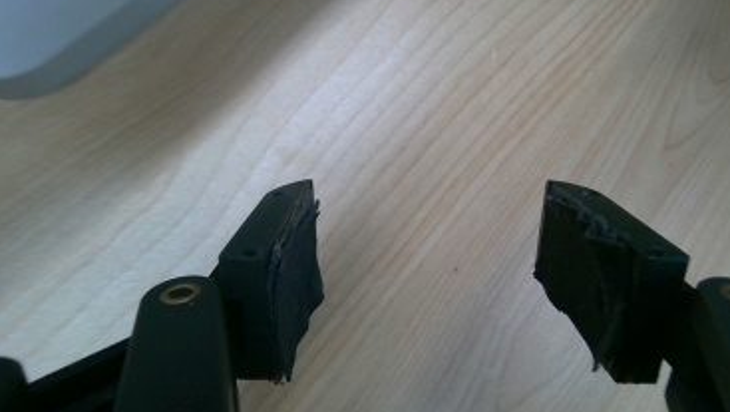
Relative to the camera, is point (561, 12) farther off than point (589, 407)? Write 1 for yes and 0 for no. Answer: 1
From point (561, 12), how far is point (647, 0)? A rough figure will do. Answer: 0.05 metres.
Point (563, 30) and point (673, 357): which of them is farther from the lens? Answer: Point (563, 30).
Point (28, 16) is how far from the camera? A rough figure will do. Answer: 0.13 metres.
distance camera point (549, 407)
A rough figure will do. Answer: 0.14 metres.
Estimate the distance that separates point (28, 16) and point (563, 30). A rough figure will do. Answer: 0.19 metres.
